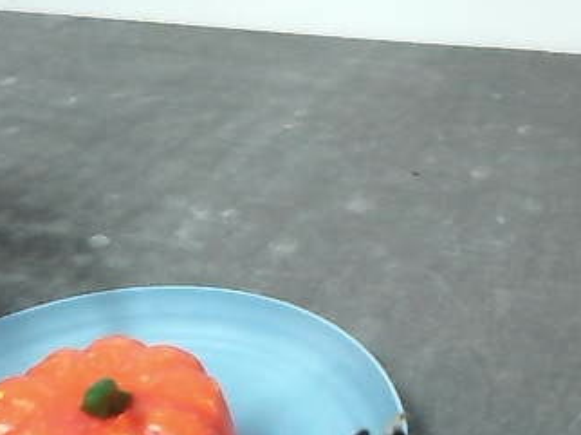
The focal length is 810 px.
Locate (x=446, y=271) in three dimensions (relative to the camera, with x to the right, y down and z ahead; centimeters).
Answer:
(8.0, 2.7, 41.0)

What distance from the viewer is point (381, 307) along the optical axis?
386 mm

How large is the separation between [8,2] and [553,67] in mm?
578

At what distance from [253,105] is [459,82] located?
0.557ft

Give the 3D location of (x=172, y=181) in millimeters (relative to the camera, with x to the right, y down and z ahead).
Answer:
(-73, -22, 525)

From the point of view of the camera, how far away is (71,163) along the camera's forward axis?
1.823ft

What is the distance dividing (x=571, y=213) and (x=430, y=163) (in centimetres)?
10.8

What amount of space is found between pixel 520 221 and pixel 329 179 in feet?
0.41

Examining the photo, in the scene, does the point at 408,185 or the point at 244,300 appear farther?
the point at 408,185

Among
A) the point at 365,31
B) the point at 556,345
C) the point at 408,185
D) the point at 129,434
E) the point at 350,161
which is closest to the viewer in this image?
the point at 129,434

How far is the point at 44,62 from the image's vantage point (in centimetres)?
75.5

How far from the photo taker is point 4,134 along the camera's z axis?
23.91 inches

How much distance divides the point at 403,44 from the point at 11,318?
1.694 feet

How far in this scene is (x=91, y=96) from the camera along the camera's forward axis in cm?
67.1

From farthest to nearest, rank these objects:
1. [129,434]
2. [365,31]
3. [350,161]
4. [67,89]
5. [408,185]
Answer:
[365,31]
[67,89]
[350,161]
[408,185]
[129,434]

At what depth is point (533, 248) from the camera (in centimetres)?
42.5

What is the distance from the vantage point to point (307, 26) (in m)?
0.81

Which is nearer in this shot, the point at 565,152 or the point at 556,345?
the point at 556,345

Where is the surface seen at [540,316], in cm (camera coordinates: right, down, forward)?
(11.7, 4.6, 36.8)

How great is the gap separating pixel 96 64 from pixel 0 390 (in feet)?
1.73

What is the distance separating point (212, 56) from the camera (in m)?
0.76

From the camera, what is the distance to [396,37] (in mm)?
786

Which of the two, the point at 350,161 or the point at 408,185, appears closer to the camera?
the point at 408,185
